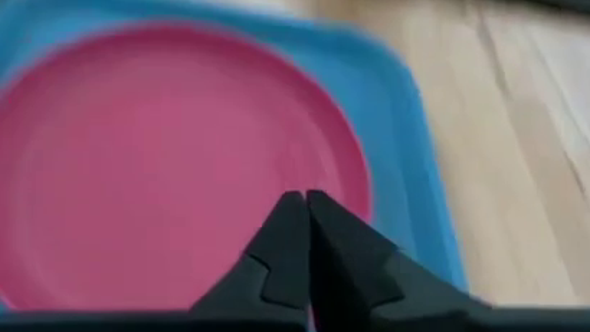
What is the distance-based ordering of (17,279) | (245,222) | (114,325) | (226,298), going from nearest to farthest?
(114,325), (226,298), (17,279), (245,222)

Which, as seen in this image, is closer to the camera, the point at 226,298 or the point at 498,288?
the point at 226,298

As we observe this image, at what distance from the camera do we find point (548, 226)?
0.427 metres

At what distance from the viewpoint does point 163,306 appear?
0.275m

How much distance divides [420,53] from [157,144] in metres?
0.304

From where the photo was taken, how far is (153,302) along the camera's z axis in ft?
0.909

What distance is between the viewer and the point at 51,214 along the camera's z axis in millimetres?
295

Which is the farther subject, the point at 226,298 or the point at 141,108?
the point at 141,108

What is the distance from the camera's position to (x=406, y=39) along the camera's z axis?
51.0 cm

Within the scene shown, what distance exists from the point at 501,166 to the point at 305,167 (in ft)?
0.683

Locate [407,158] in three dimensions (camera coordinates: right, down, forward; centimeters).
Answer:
(9.1, -0.6, 39.2)

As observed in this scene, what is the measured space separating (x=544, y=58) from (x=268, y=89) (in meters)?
0.374

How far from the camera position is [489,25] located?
57.3 cm

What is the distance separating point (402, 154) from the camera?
399 millimetres

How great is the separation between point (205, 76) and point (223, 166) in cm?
8.1

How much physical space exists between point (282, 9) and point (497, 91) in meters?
0.242

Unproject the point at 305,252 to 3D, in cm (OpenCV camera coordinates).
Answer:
(0.2, 1.4, 8.0)

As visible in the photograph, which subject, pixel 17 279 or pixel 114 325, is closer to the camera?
pixel 114 325

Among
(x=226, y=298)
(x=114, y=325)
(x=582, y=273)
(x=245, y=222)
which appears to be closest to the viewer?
(x=114, y=325)

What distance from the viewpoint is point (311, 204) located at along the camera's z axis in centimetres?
10.4

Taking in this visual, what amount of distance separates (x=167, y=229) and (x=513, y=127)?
35.8 centimetres

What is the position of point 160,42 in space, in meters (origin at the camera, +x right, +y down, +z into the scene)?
(-0.110, -0.100, 0.371)

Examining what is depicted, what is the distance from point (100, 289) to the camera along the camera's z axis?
27.2cm
